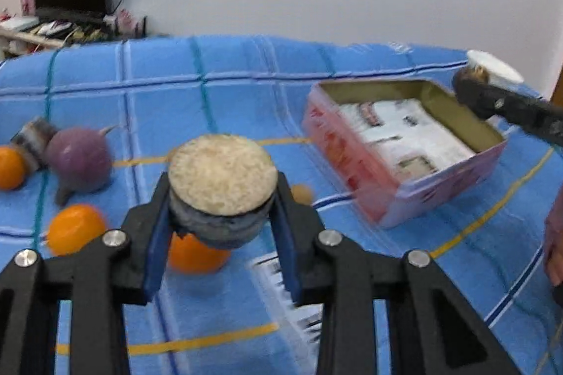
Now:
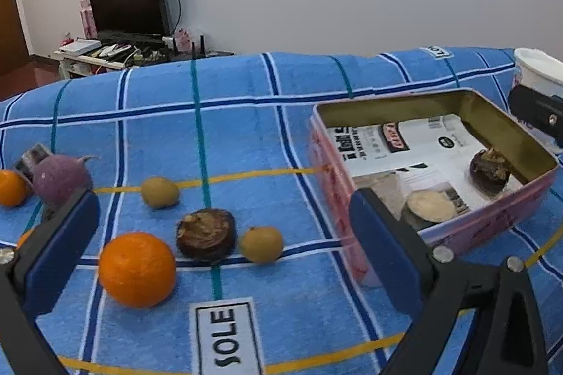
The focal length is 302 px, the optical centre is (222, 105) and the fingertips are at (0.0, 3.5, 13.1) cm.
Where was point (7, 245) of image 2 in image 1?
[25, 233]
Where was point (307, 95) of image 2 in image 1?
[298, 75]
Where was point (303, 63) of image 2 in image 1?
[292, 47]
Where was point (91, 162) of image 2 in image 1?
[112, 134]
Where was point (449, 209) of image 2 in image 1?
[423, 171]
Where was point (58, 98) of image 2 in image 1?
[50, 67]
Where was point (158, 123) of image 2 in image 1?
[164, 96]
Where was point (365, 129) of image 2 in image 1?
[348, 107]
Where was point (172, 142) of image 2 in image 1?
[180, 114]
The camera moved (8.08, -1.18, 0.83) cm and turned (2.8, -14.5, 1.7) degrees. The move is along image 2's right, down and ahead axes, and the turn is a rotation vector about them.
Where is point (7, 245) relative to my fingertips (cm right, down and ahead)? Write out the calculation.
Same point in image 1: (25, 233)
Lens distortion: too large to triangulate
Estimated depth ≈ 18.0 cm
Right of the camera ≈ -17.6 cm
Down from the camera ≈ 11.5 cm
From the fingertips = (right, down, depth) - fingertips = (-17.6, 11.5, 18.0) - (0.0, 3.5, 13.1) = (-17.6, 8.0, 4.9) cm
Between the fingers? no
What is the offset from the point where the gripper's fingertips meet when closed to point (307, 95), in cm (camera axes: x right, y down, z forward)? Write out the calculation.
Same point in image 1: (298, 75)
Lens distortion: small
Corrected for the turn = (298, 75) rotated by (-2.8, 14.5, -1.7) degrees = (385, 84)
Disparity in x = 385 - 307 = 78 px
Pixels from centre = 385 - 222 = 163 px
Depth = (focal length × move right - pixels from centre × move ahead) / disparity = (302 × 8.08 - 163 × 0.83) / 78 = (2440.16 - 135.29) / 78 = 2304.87 / 78 = 29.5 cm
Right of the camera ≈ 8.5 cm
Down from the camera ≈ -1.0 cm
From the fingertips = (right, down, depth) - fingertips = (8.5, -1.0, 29.5) - (0.0, 3.5, 13.1) = (8.5, -4.5, 16.4) cm
Between the fingers? no
